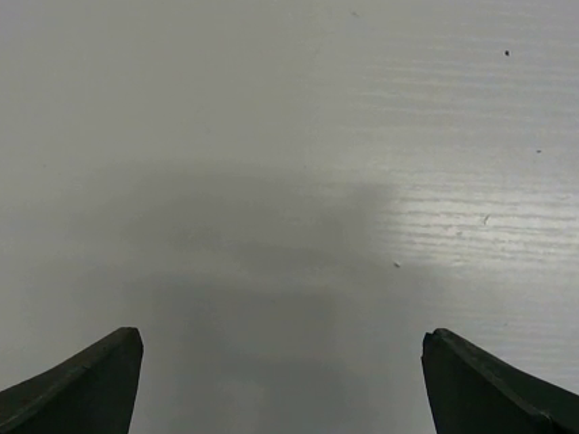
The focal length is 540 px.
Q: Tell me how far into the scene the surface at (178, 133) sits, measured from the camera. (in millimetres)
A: About 240 millimetres.
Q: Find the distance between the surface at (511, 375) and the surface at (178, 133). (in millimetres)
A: About 180 millimetres.
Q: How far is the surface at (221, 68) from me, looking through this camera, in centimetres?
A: About 23.8 centimetres.
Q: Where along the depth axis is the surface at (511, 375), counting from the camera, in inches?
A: About 4.0 inches.
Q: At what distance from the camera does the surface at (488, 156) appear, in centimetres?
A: About 22.3 centimetres.
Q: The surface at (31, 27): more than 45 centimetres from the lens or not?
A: No.
